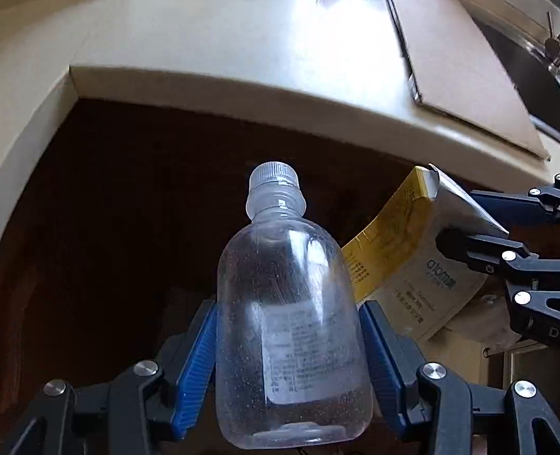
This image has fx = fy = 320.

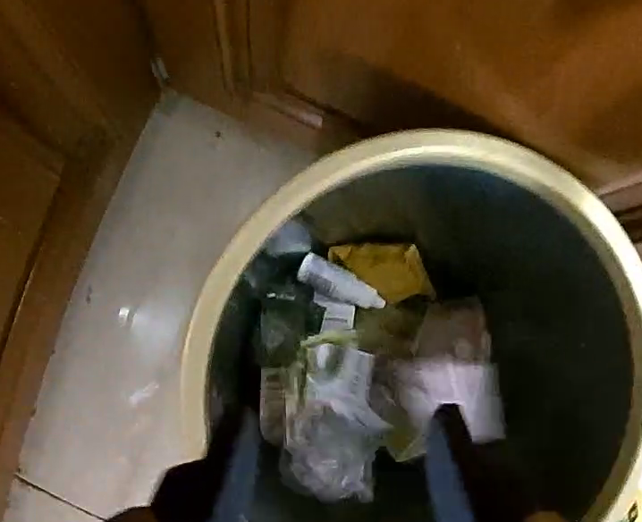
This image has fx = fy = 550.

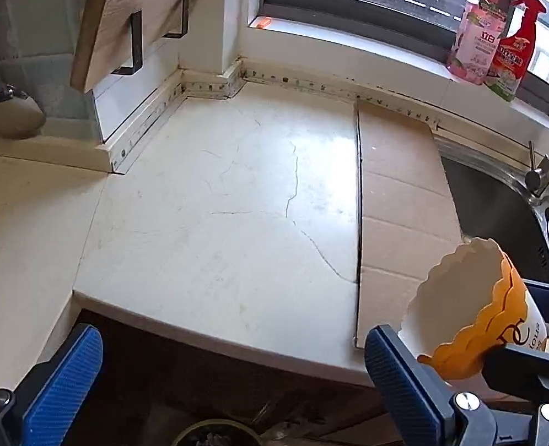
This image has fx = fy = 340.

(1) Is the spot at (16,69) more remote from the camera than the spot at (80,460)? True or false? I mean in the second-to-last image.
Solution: false
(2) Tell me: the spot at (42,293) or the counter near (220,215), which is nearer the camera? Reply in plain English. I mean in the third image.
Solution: The spot at (42,293), it seems.
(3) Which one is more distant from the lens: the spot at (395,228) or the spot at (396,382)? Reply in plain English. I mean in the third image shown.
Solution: Farther: the spot at (395,228)
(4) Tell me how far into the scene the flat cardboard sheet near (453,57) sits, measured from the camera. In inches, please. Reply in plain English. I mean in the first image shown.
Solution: 11.0in from the camera.
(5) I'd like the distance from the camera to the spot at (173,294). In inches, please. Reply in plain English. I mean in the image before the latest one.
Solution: Close to 17.1in.
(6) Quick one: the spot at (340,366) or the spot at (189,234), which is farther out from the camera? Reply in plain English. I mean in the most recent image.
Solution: The spot at (189,234) is more distant.
